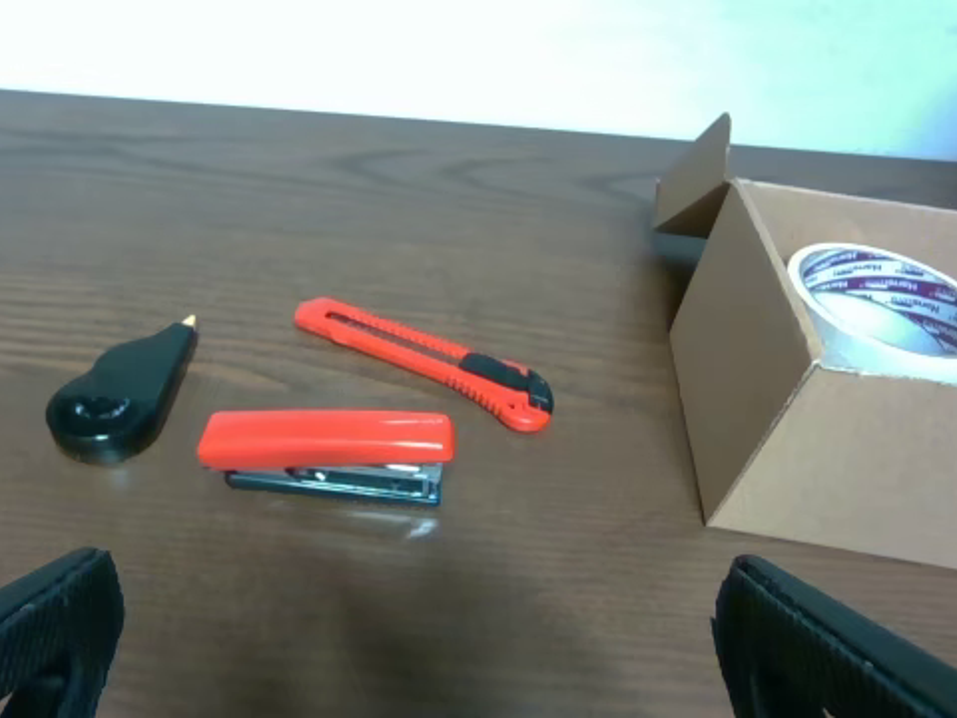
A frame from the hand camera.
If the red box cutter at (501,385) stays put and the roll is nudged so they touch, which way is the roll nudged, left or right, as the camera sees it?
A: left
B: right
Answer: A
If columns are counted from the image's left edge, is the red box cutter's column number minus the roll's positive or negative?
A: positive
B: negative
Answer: B
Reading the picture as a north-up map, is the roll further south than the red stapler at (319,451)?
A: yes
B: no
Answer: B
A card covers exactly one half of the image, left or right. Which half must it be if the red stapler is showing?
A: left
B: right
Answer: B
